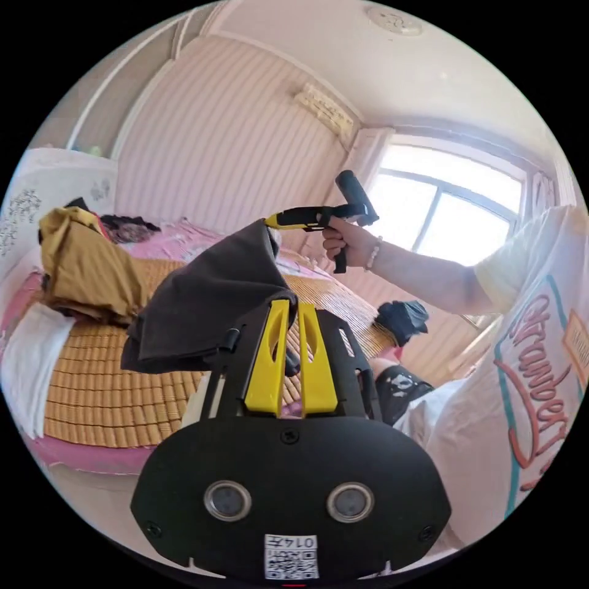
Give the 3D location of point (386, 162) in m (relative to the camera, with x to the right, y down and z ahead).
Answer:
(1.409, -2.159, 1.984)

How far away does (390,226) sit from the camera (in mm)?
2012

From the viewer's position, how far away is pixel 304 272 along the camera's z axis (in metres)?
1.565

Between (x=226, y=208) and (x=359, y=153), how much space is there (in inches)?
86.14

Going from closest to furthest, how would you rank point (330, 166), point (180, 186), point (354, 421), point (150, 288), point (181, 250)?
point (354, 421) → point (150, 288) → point (181, 250) → point (180, 186) → point (330, 166)

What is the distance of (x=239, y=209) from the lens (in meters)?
1.861

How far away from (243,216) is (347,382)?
225.8 cm

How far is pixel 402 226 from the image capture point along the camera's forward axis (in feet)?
6.230

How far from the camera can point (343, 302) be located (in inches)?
49.54

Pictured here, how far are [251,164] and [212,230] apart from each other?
0.904 metres

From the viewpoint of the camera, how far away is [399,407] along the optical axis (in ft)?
1.257

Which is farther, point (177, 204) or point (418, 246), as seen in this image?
point (418, 246)

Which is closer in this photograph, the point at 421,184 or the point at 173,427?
the point at 173,427

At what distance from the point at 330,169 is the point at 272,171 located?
38.27 inches

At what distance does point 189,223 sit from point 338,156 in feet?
7.668

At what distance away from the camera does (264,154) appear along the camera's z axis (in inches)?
62.39

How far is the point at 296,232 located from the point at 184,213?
155.1 cm

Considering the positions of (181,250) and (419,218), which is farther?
(419,218)

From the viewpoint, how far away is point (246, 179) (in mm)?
1683

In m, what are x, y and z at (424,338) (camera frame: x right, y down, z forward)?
(1.416, 0.436, 1.571)

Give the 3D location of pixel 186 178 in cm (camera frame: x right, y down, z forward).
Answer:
(-115.9, -126.9, 131.8)

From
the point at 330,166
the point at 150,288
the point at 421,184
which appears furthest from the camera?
the point at 330,166

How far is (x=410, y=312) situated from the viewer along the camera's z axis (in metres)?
0.968
